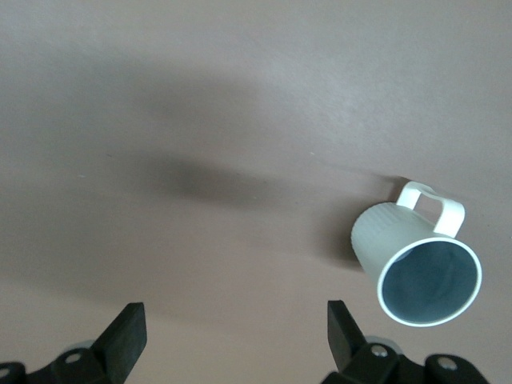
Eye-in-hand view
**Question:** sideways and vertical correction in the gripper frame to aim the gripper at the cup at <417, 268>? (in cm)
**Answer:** 17.3 cm to the right, then 3.3 cm down

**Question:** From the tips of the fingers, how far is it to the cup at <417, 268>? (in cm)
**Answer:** approximately 22.6 cm

